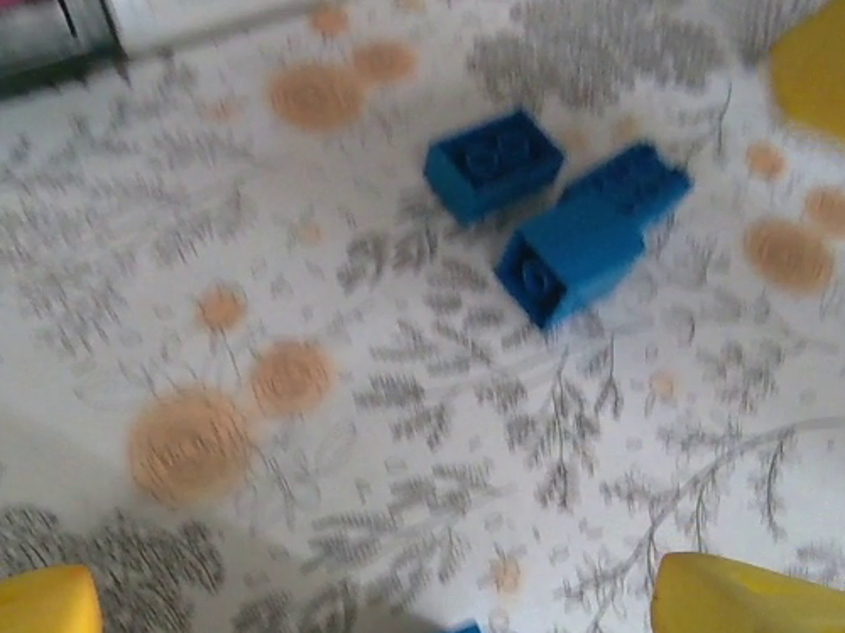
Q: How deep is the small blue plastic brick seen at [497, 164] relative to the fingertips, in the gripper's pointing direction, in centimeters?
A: Around 20.2 centimeters.
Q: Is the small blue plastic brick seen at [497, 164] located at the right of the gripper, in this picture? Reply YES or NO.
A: YES.
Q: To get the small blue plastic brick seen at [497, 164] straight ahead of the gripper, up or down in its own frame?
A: Up.
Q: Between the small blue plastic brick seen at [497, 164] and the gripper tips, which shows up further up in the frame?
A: The small blue plastic brick seen at [497, 164].
